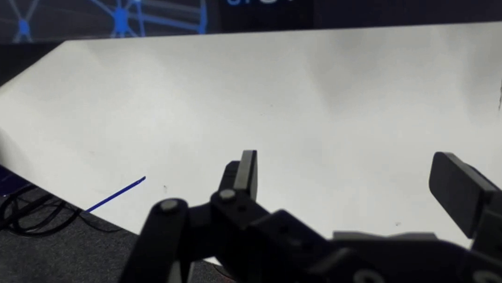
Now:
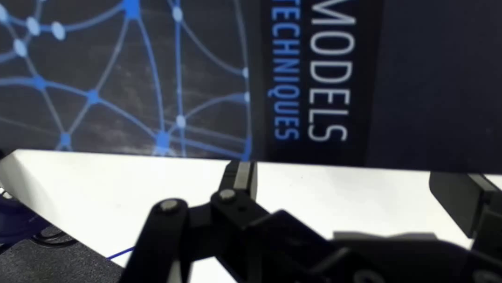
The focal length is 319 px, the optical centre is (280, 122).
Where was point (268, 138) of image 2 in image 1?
[221, 5]
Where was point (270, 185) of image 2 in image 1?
[241, 116]
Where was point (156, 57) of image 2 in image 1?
out of view
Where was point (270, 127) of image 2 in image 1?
out of view
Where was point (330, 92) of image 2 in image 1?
out of view
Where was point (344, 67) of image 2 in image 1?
out of view
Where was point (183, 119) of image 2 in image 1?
out of view
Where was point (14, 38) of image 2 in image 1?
out of view
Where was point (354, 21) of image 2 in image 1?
out of view
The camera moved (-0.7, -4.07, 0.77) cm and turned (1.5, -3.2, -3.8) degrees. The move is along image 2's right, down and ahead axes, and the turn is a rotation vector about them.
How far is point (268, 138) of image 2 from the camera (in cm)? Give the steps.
Match in image 1: (221, 5)
Lens distortion: small
With the camera's turn undone = (221, 5) rotated by (-1.5, 3.2, 3.8) degrees = (247, 12)
Disparity in y = 12 - 138 = -126 px
Pixels from centre = 12 - 122 = -110 px
Depth = (focal length * move down - pixels from centre * move ahead) / disparity = (319 * (-4.07) - (-110) * 0.77) / (-126) = (-1298.33 - (-84.7)) / (-126) = -1213.63 / (-126) = 9.6 cm
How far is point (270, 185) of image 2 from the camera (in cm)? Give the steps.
Match in image 1: (241, 116)
Lens distortion: small
With the camera's turn undone = (241, 116) rotated by (-1.5, 3.2, 3.8) degrees = (259, 122)
Disparity in y = 122 - 185 = -63 px
Pixels from centre = 122 - 122 = 0 px
Depth = (focal length * move down - pixels from centre * move ahead) / disparity = (319 * (-4.07) - 0 * 0.77) / (-63) = (-1298.33 - 0) / (-63) = -1298.33 / (-63) = 20.6 cm
